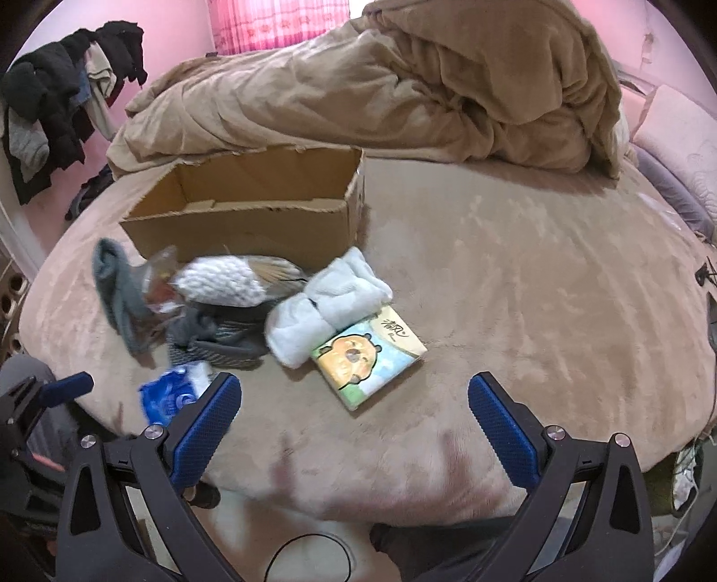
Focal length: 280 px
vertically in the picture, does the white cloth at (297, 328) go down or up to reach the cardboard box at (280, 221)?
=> up
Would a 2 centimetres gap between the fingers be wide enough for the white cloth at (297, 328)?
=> no
